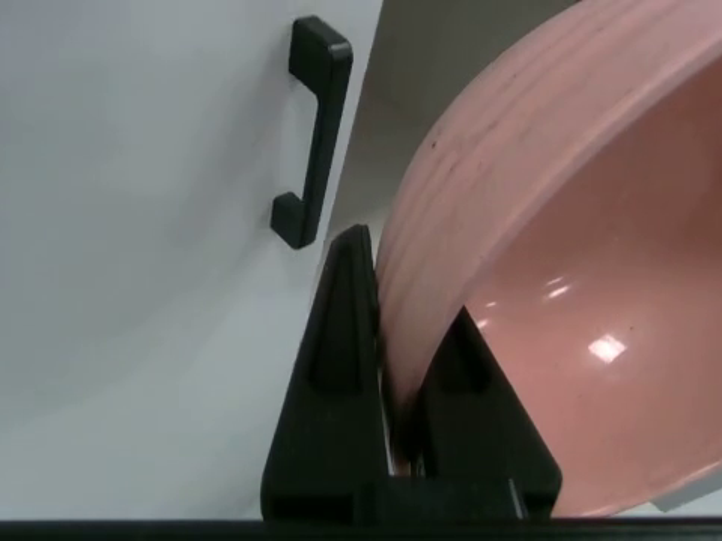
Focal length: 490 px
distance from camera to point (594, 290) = 15 cm.
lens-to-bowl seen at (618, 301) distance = 15 cm.
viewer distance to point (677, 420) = 15 cm.
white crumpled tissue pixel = Not in the image.
